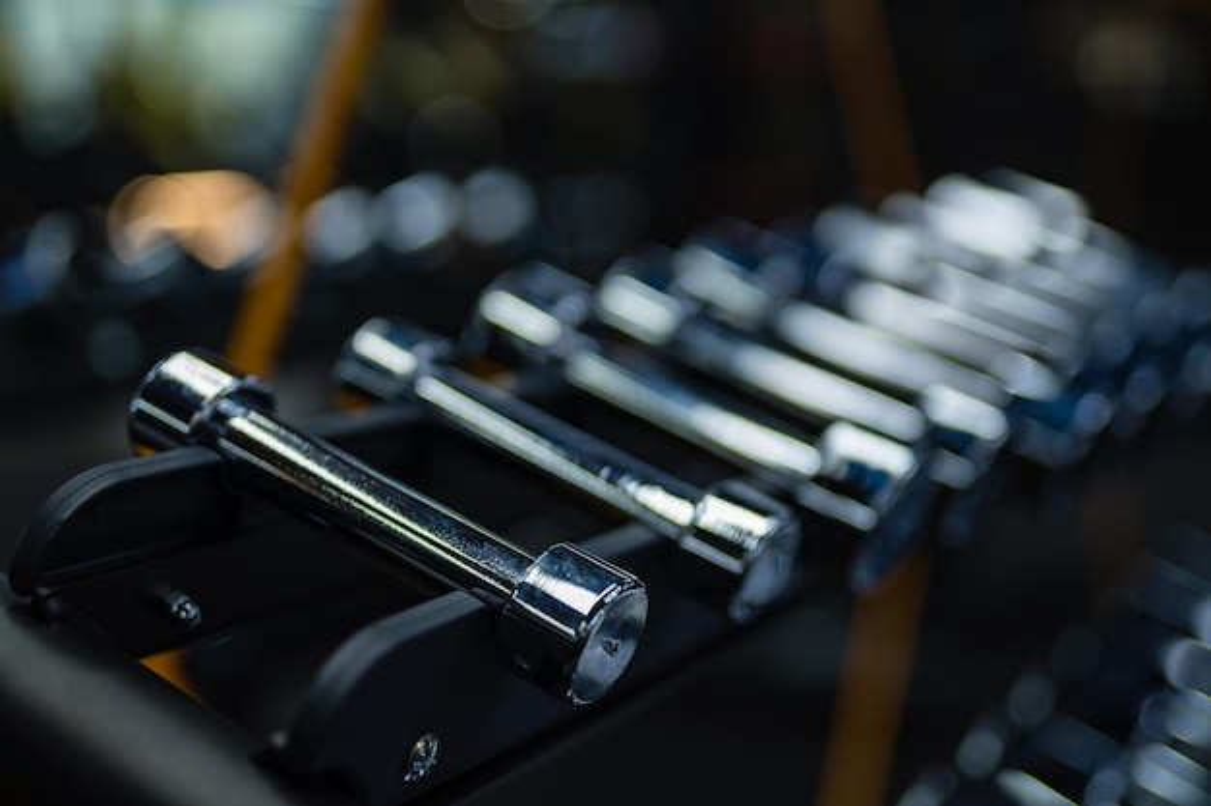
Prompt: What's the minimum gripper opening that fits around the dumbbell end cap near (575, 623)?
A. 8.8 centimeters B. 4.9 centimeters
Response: B. 4.9 centimeters

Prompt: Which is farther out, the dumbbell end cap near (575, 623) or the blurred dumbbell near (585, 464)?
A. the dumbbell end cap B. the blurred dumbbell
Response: B. the blurred dumbbell

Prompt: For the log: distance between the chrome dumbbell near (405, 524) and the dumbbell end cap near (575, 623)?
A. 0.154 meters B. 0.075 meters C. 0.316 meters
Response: B. 0.075 meters

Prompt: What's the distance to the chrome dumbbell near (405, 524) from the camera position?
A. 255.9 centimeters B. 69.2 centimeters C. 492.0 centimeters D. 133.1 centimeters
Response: B. 69.2 centimeters

